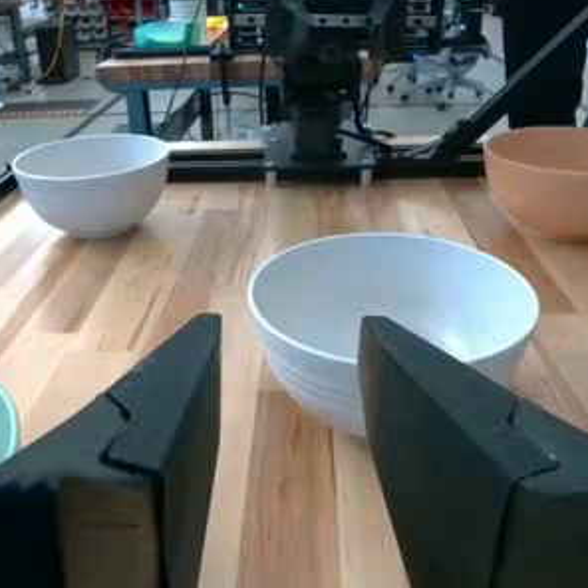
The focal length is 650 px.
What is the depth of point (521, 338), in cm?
29.2
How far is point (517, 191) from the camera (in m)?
0.548
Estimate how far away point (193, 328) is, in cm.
9.9
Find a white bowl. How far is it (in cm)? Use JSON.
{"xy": [412, 279], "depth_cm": 42.4}
